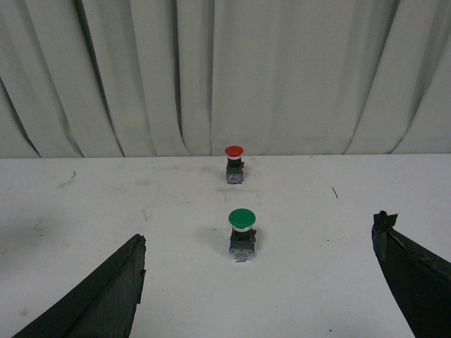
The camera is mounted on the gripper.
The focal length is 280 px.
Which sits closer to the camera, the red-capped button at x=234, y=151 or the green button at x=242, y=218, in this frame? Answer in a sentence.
Of the red-capped button at x=234, y=151 and the green button at x=242, y=218, nearest the camera position is the green button.
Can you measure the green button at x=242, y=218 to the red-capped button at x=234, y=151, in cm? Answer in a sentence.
Between the green button at x=242, y=218 and the red-capped button at x=234, y=151, the distance is 21.7 cm.
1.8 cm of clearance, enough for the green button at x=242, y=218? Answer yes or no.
no
